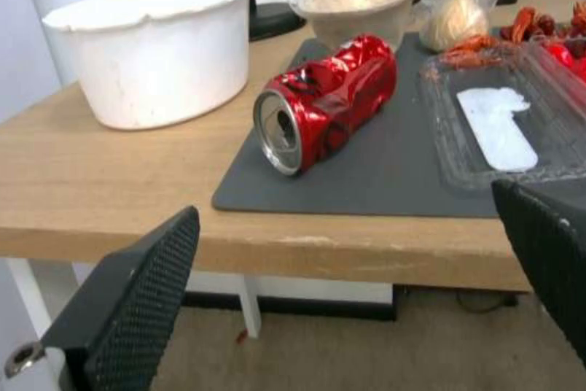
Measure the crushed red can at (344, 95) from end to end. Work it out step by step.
Physical size ~ 13.8 cm
Opposite edges: (259, 138), (395, 70)
Size in pixels = sqrt((395 - 259)**2 + (138 - 70)**2) = 152 px
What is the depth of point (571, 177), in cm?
24.1
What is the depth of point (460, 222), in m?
0.233
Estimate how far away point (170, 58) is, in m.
0.359
